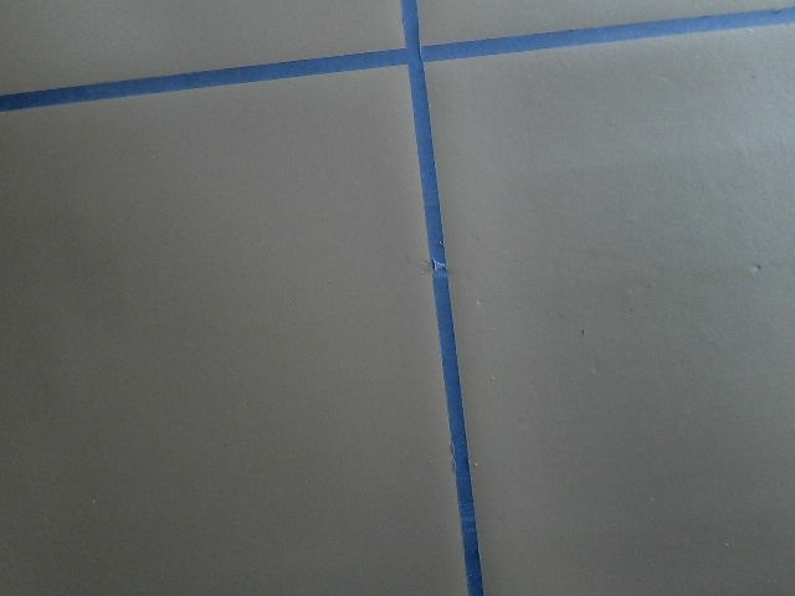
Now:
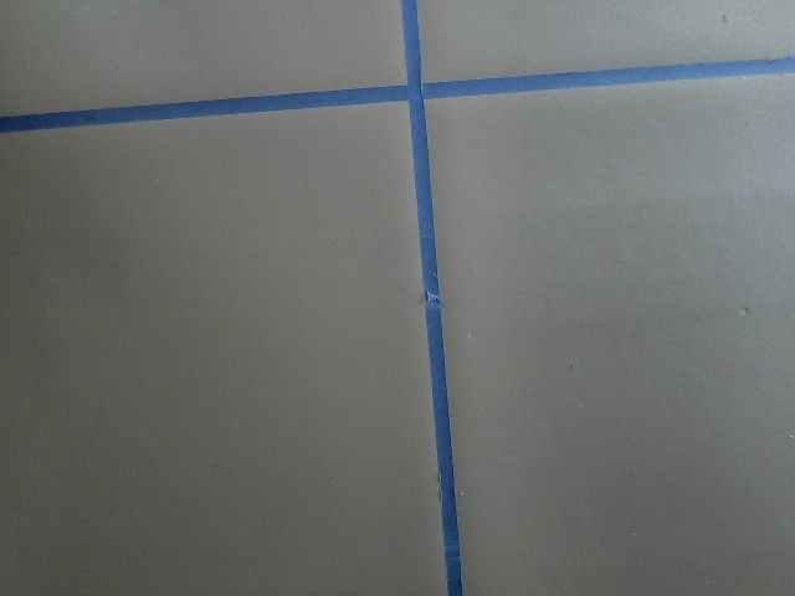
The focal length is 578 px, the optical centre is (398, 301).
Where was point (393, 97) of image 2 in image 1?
[391, 61]
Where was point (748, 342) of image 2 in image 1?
[761, 299]
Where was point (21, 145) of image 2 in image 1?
[12, 125]
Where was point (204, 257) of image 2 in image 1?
[204, 233]
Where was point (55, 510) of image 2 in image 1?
[64, 497]
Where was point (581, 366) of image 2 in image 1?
[593, 331]
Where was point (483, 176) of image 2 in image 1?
[487, 140]
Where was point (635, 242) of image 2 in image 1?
[644, 202]
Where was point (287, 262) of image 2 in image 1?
[289, 235]
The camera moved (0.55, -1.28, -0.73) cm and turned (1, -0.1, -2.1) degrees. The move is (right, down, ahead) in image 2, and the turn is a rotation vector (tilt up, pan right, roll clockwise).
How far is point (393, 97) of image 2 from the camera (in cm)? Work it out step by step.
Match in image 1: (391, 61)
Lens distortion: small
Corrected for the turn = (391, 61) rotated by (-1, 0.1, 2.1) degrees = (401, 73)
Shift in y = 73 - 97 = -24 px
Pixels from centre = 73 - 301 = -228 px
Depth = (focal length * move down - pixels from centre * move ahead) / shift = (578 * (-1.28) - (-228) * (-0.73)) / (-24) = (-739.84 - 166.44) / (-24) = -906.28 / (-24) = 37.8 cm
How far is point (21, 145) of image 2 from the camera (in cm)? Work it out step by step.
Match in image 1: (12, 125)
Lens distortion: small
Corrected for the turn = (12, 125) rotated by (-1, 0.1, 2.1) degrees = (22, 122)
Shift in y = 122 - 145 = -23 px
Pixels from centre = 122 - 301 = -179 px
Depth = (focal length * move down - pixels from centre * move ahead) / shift = (578 * (-1.28) - (-179) * (-0.73)) / (-23) = (-739.84 - 130.67) / (-23) = -870.51 / (-23) = 37.8 cm
